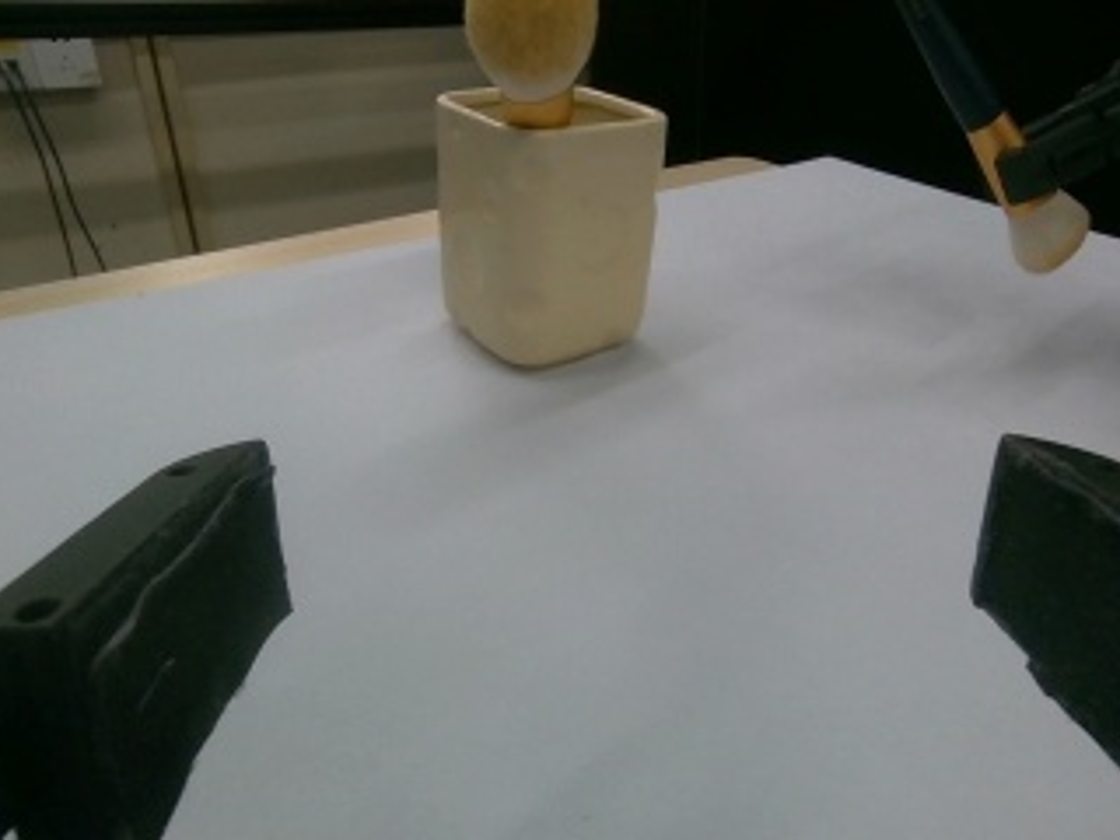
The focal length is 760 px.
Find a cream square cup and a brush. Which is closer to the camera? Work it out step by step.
Cream square cup: pixel (544, 187), depth ≈ 30.0 cm
Brush: pixel (530, 36), depth ≈ 24.5 cm
Depths: 24.5 < 30.0
Closer: brush
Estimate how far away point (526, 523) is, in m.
0.265
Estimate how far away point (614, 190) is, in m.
0.318
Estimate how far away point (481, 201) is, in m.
0.316
